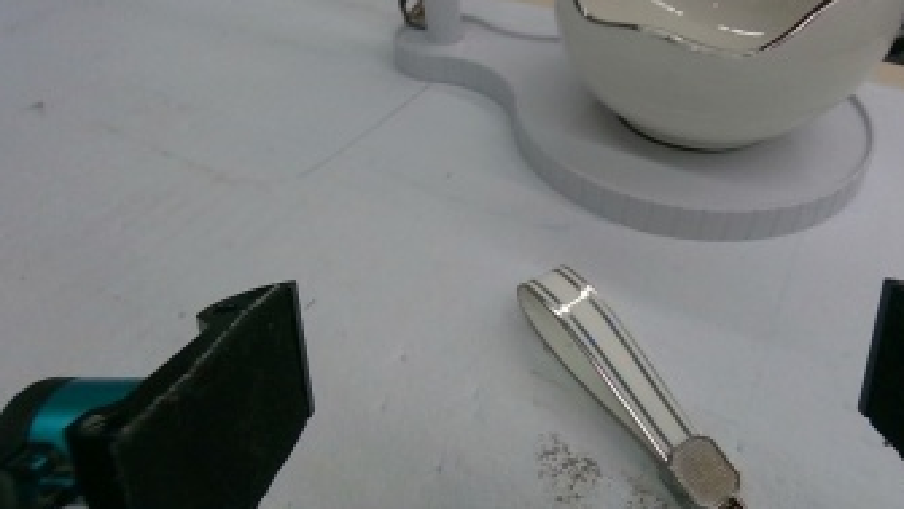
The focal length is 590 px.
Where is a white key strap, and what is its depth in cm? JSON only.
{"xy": [612, 356], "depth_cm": 17.3}
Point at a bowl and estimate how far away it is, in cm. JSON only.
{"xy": [730, 30], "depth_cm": 27.6}
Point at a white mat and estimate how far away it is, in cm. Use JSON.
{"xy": [221, 160], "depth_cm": 27.0}
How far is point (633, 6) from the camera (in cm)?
27.2
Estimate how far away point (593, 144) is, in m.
0.255
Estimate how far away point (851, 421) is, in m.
0.177
